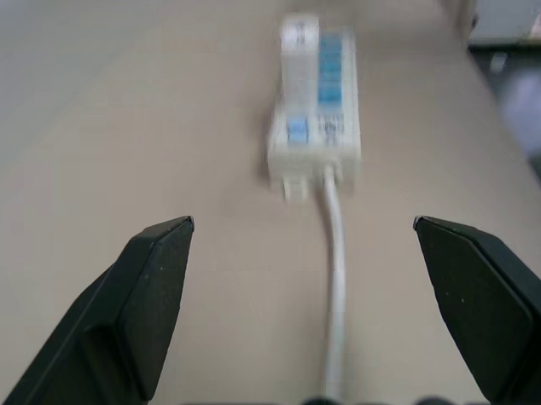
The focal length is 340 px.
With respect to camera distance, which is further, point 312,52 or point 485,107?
point 485,107

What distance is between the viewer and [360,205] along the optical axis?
0.653ft

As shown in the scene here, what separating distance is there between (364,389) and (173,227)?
0.105 metres

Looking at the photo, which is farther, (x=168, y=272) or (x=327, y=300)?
(x=327, y=300)

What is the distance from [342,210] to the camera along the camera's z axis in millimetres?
198

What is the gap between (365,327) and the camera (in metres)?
0.151

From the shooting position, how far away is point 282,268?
0.572ft

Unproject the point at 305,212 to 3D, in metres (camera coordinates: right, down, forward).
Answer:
(0.020, 0.006, 0.198)

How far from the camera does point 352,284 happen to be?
166mm

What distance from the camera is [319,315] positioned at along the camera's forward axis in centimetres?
15.6

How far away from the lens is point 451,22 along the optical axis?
0.360 meters

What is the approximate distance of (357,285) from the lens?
0.543 ft

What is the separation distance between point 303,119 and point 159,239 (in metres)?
0.152

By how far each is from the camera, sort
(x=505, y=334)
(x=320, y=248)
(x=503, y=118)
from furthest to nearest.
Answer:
1. (x=503, y=118)
2. (x=320, y=248)
3. (x=505, y=334)

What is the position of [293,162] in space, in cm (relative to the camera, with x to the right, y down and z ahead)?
(1.4, -2.4, 20.3)

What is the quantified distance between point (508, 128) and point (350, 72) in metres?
0.122

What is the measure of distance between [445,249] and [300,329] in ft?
0.286

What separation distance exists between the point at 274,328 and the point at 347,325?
0.034m

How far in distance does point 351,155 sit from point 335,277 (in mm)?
72

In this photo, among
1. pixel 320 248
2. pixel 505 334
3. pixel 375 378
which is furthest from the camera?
pixel 320 248

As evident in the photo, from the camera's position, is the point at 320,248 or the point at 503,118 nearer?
the point at 320,248

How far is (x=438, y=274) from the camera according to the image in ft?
0.289

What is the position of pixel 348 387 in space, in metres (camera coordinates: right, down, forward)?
(0.032, 0.076, 0.136)
